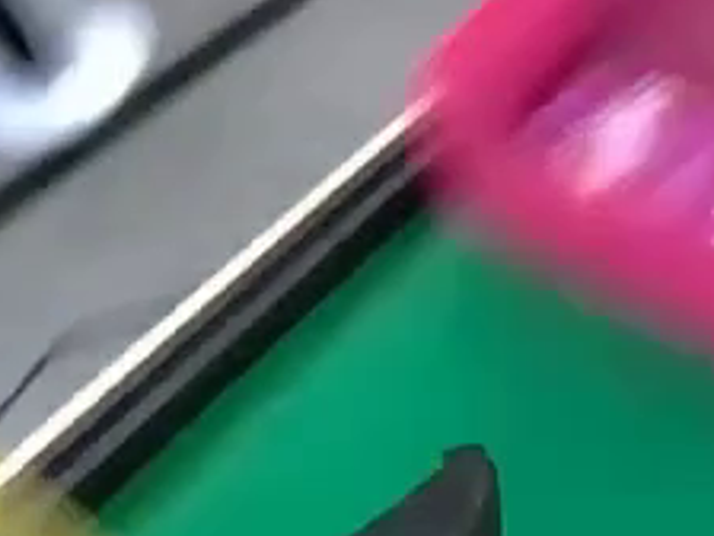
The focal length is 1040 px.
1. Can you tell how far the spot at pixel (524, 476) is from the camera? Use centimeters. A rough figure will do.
around 32 centimeters
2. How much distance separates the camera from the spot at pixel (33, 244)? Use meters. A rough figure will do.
around 1.58 meters
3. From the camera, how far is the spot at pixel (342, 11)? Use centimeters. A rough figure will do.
around 180 centimeters
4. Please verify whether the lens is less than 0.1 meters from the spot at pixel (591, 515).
no
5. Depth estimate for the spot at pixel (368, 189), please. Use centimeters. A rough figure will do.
around 39 centimeters
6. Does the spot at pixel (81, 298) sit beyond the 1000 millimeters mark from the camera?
yes
